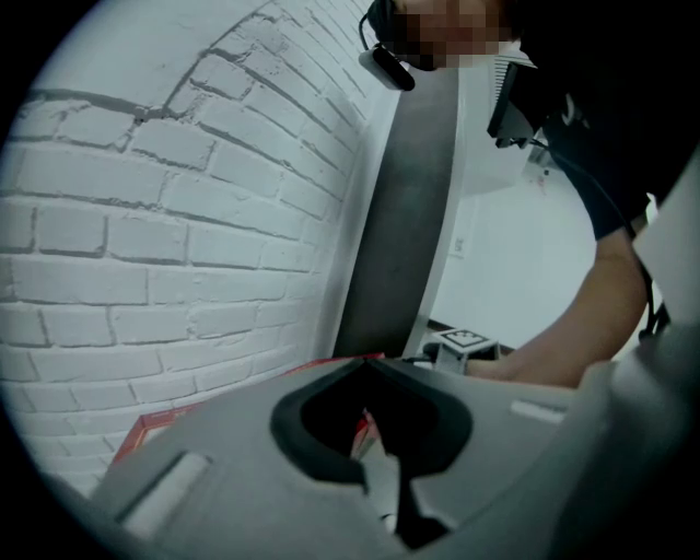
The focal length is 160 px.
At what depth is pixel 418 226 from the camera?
0.36 m

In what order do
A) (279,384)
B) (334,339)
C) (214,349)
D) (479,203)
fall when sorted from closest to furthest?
(279,384) < (214,349) < (334,339) < (479,203)

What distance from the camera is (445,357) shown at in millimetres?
154

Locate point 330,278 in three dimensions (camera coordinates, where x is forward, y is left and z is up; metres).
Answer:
(0.434, 0.059, 0.002)

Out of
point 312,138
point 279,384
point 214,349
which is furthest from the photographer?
point 312,138

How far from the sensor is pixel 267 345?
0.33m

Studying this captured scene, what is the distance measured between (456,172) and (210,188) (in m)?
0.55

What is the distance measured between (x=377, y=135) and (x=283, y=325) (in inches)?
22.55

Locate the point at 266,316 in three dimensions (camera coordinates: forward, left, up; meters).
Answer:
(0.310, 0.177, -0.077)

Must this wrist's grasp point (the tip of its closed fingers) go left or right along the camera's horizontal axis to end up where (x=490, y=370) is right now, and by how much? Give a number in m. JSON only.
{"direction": "right", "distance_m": 0.121}

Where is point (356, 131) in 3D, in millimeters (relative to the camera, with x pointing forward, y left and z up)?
(341, -7, 378)

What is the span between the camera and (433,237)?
342mm

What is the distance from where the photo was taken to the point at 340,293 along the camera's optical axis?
46.2cm

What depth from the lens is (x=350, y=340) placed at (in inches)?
17.72

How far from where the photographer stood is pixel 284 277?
0.32 meters

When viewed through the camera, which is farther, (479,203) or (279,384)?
(479,203)

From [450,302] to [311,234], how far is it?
2816 millimetres

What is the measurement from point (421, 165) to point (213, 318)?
1.815ft

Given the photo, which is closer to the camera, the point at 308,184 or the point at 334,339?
the point at 308,184

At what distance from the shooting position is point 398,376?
0.257 feet

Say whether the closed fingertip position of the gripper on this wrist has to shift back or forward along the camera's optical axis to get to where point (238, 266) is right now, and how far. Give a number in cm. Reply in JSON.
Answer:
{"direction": "forward", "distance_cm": 13.1}

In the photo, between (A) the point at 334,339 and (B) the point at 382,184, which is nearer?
(B) the point at 382,184

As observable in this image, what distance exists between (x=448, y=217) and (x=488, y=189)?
9.867 feet

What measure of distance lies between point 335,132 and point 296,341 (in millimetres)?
513

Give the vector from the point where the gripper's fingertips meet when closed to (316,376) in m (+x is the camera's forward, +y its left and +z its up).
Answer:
(-0.029, 0.028, 0.000)

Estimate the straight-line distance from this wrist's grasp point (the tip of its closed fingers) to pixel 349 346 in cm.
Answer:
37.0

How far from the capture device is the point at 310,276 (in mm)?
379
